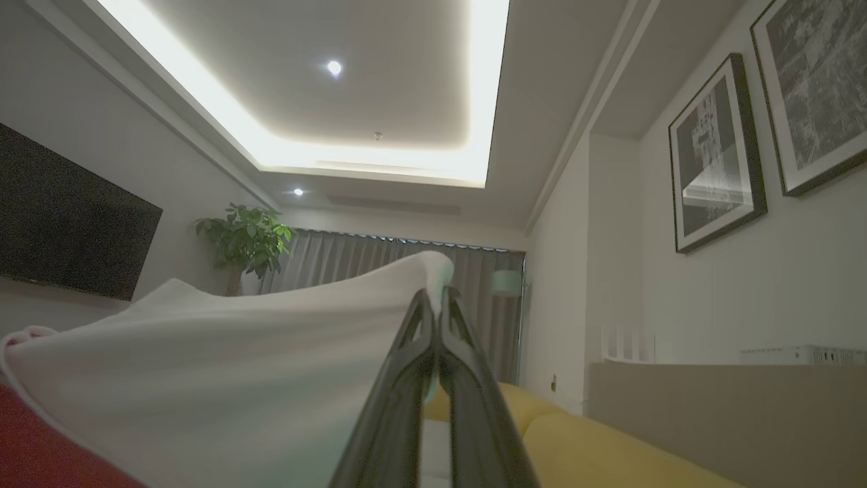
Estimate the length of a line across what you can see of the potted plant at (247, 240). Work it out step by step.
True span ~ 71.3 cm
Endpoints: (229, 204), (264, 274)
Span in pixels = sqrt((264 - 229)**2 + (274 - 204)**2) = 78 px
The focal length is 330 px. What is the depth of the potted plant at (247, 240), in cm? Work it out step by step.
Depth = focal length * true span / span in pixels = 330 * 71.3 / 78 = 301.7 cm
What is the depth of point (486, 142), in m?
2.483
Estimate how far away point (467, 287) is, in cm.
353.3
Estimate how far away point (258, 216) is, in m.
3.079
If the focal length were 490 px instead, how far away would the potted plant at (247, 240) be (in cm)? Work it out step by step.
Depth = focal length * true span / span in pixels = 490 * 71.3 / 78 = 447.9 cm
